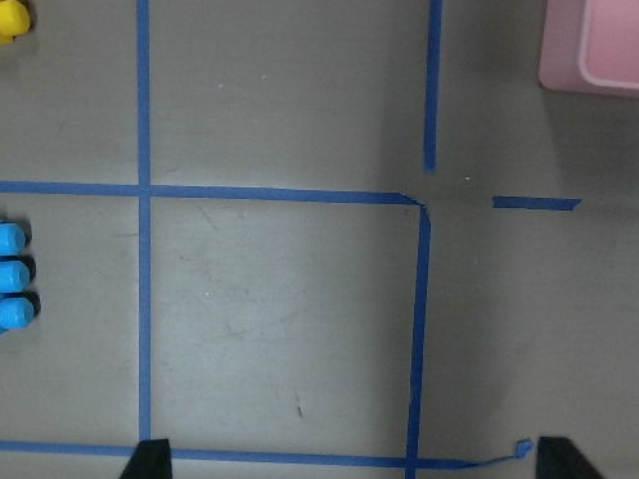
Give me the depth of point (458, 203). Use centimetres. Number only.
50.8
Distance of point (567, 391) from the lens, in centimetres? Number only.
53.2
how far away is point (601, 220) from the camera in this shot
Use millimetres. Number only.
510
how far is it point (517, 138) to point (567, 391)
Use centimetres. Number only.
22.8
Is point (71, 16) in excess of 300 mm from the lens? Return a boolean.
True
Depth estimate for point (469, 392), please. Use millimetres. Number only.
532
